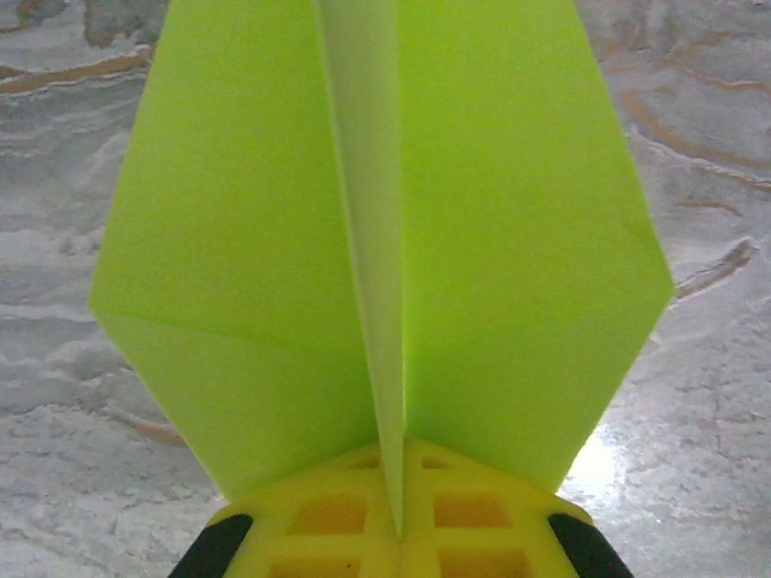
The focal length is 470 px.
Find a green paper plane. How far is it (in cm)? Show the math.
Position in the image: (506, 241)
Endpoints: (99, 263), (665, 263)
Apparent size = 665 - 99 = 566 px
Real size ≈ 9.9 cm
Depth = focal length · real size / apparent size = 470 · 9.9 / 566 = 8.2 cm
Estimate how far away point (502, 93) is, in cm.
8.4
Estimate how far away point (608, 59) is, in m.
0.107
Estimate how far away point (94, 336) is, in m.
0.100
